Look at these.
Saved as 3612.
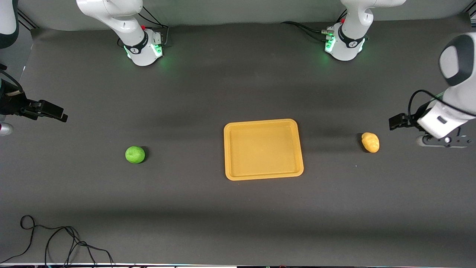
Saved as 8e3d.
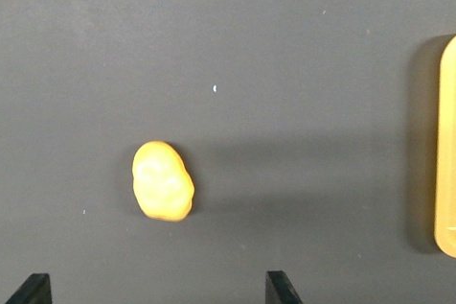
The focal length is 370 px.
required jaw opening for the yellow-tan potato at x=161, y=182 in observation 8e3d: 6.7 centimetres
